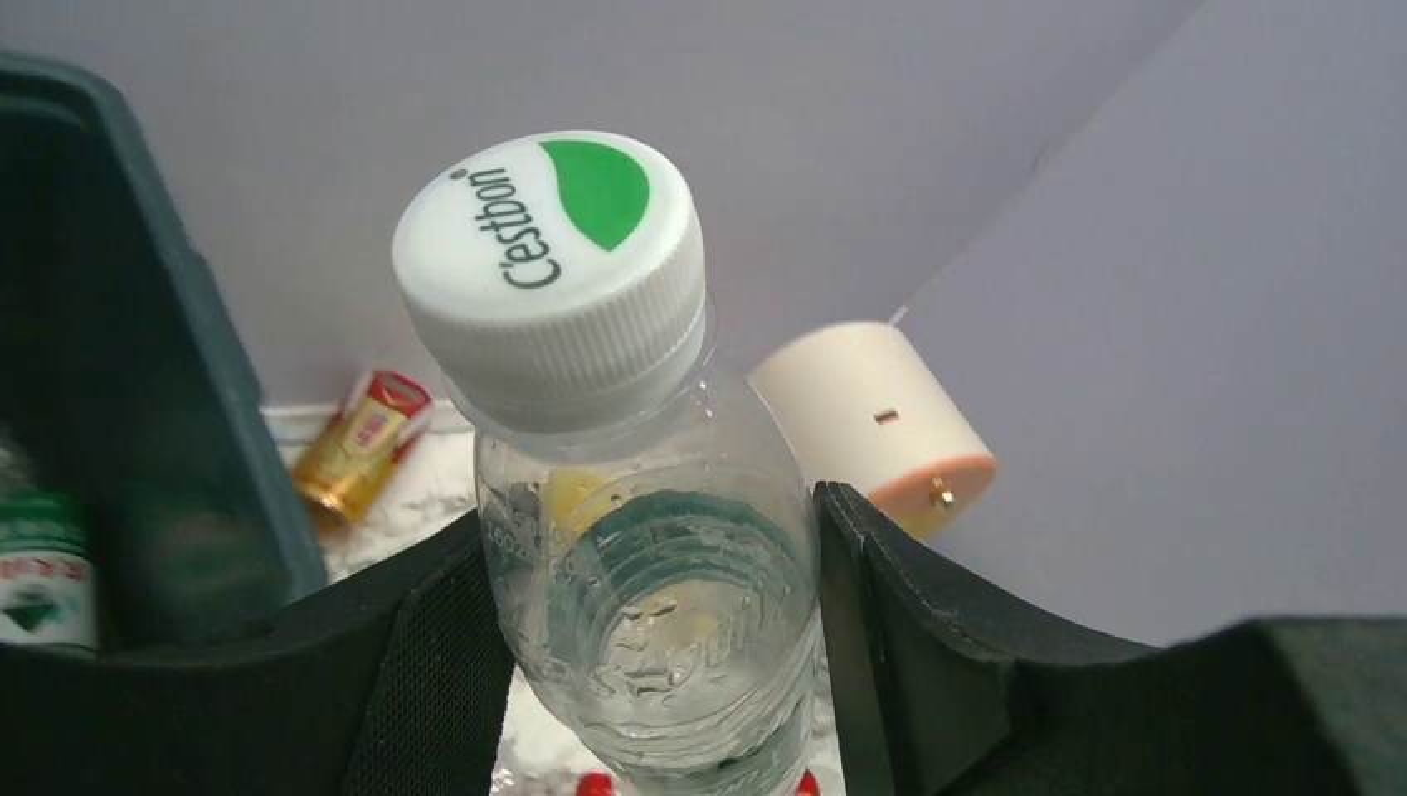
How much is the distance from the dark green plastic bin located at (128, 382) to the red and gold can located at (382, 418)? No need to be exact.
27 centimetres or so.

